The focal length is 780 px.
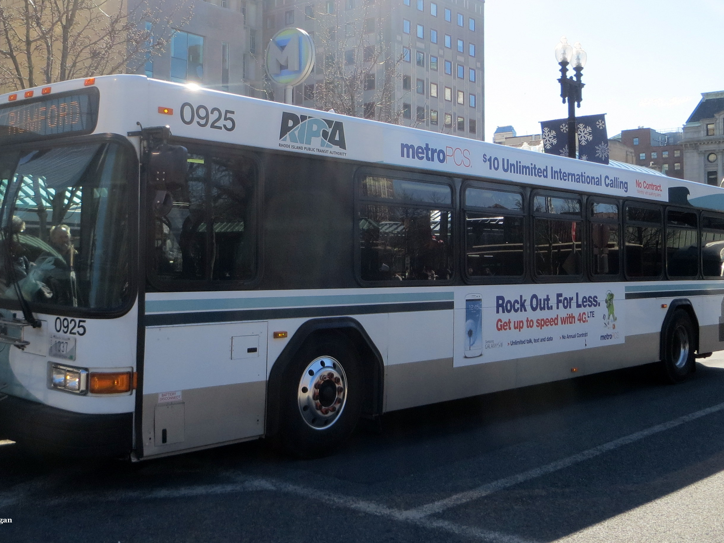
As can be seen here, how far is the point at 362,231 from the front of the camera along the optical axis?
710cm

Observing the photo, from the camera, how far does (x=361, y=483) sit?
5996 millimetres

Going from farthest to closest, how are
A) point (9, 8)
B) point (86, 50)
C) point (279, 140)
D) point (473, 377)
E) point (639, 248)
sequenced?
point (86, 50)
point (9, 8)
point (639, 248)
point (473, 377)
point (279, 140)

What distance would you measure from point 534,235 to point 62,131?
538cm

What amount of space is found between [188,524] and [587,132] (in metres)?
14.4

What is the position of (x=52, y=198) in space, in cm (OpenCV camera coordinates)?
(-221, -52, 552)

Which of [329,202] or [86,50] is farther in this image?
[86,50]

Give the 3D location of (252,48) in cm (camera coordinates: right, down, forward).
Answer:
(-877, -1780, 6225)

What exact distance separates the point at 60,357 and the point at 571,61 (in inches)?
578

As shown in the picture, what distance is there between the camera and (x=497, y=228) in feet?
28.0

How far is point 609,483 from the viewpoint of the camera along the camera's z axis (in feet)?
20.1

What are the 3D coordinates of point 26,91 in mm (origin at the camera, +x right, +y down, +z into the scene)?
(-2626, -1408, 6039)

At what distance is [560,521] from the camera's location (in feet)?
17.0

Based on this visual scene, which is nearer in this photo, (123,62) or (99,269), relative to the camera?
(99,269)

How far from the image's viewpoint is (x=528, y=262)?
890 cm

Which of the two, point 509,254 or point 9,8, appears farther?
point 9,8

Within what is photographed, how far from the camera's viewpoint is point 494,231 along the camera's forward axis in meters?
8.50

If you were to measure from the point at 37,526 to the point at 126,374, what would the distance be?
43.2 inches

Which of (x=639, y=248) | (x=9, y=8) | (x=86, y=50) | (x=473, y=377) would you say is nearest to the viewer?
(x=473, y=377)

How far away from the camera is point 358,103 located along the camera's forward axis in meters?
29.0

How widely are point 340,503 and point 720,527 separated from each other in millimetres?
2483

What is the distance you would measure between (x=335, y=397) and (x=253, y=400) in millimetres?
904

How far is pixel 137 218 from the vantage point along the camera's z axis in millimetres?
5364
